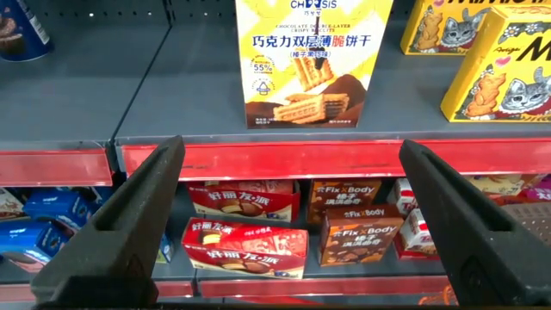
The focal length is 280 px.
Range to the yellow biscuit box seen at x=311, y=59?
23.6cm or so.
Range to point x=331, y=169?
29.0cm or so.
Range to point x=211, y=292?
58.7cm or so.
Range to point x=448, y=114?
30.3cm or so.
